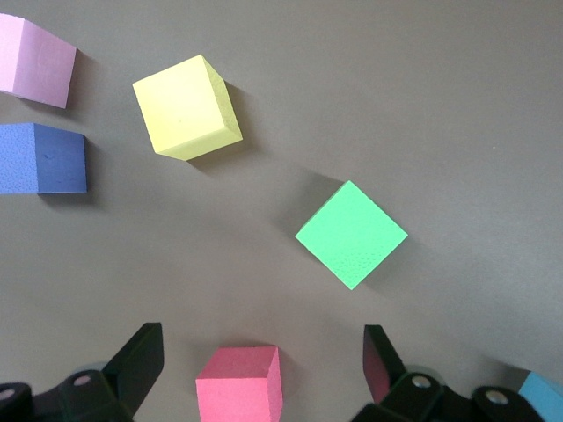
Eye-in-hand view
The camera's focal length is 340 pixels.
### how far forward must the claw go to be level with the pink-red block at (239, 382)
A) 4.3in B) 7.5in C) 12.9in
A

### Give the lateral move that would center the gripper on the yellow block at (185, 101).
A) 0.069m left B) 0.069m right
A

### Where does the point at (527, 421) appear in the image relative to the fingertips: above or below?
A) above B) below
B

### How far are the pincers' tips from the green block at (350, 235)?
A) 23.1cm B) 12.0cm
B

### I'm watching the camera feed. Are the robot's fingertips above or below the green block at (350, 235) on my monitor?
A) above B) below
B

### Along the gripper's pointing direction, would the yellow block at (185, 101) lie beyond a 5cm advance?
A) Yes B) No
A

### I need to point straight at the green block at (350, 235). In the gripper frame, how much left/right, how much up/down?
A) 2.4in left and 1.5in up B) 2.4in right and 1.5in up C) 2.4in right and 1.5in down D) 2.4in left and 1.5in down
B

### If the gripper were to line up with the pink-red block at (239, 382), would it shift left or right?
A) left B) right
A

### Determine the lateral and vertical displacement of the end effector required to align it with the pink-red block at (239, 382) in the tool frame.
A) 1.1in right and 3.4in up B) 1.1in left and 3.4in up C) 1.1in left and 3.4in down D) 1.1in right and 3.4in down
C

